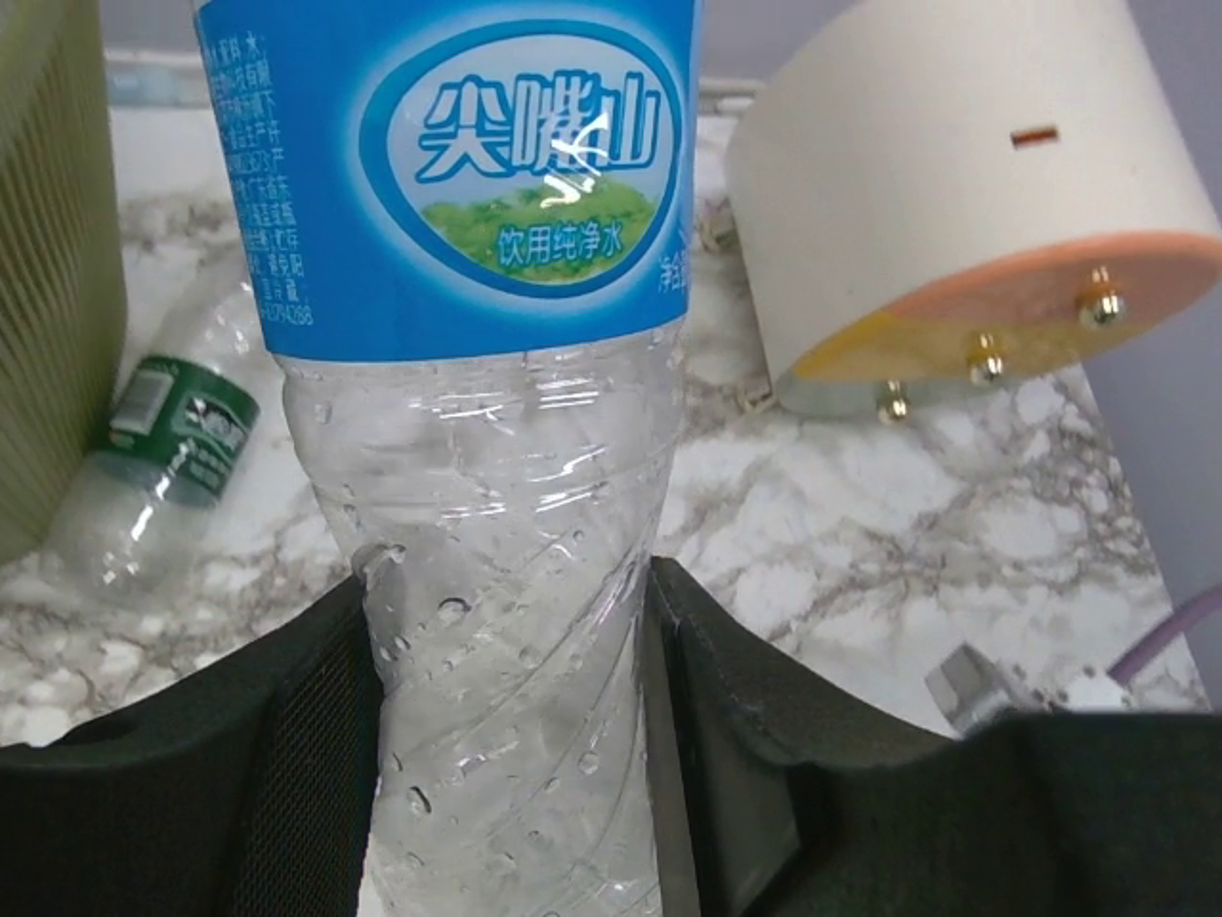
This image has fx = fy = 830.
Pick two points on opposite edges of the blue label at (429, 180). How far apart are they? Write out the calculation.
Physical size ≈ 5.6 cm
Edge pixels: (231, 180), (690, 180)
Size in the image = 690 - 231 = 459 px
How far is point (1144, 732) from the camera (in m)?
0.034
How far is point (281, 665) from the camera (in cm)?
9.3
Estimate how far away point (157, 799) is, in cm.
5.6
